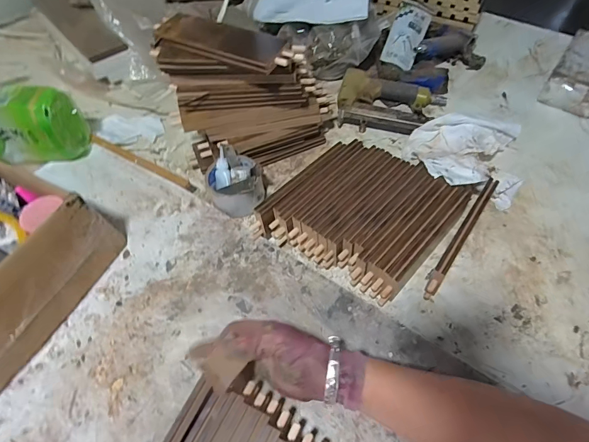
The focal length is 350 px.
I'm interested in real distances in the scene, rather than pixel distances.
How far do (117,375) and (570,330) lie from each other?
0.568m

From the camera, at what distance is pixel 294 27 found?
2.205 feet

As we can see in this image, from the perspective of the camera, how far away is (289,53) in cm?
48.6

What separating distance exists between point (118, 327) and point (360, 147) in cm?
42.5

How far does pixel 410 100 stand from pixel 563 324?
0.472m

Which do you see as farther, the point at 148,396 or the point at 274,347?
the point at 148,396

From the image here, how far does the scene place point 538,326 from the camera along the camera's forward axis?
43.2 centimetres

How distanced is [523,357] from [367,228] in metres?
0.253

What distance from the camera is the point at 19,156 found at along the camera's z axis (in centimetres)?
63.6

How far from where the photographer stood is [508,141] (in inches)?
24.44

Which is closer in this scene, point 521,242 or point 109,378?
point 109,378

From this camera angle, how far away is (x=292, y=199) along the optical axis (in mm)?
503

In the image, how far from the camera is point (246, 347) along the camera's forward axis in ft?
1.113

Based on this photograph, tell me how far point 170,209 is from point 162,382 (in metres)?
0.256

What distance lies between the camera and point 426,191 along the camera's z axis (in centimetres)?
49.8

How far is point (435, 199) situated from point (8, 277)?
0.514 m

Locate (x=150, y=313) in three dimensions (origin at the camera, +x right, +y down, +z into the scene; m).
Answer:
(-0.185, 0.120, 0.479)

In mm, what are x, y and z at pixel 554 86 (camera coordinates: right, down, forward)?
(514, -265, 648)

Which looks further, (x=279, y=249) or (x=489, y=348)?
(x=279, y=249)

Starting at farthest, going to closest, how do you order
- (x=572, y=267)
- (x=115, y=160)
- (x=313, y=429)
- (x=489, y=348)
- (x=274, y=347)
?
(x=115, y=160) → (x=572, y=267) → (x=489, y=348) → (x=313, y=429) → (x=274, y=347)

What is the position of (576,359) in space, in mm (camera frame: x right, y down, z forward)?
(352, 173, 407)

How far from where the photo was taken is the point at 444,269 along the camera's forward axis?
426 millimetres

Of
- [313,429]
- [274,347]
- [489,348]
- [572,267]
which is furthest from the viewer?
[572,267]
